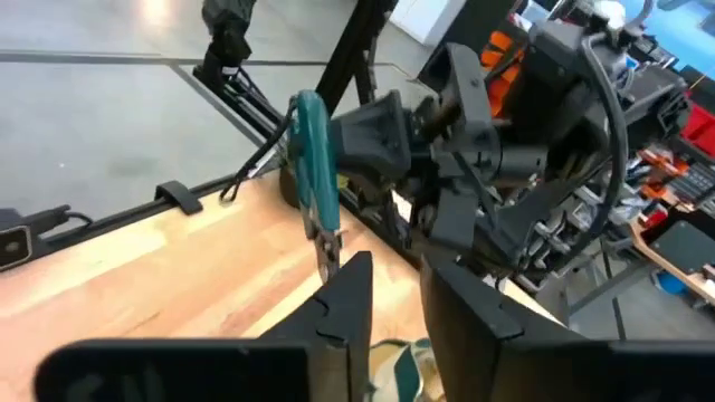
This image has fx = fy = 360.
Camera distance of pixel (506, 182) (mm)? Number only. 294
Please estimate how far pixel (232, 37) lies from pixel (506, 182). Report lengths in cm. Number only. 58.1
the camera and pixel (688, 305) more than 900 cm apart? No
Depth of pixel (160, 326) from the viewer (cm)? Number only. 35.3
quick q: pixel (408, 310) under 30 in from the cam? Yes
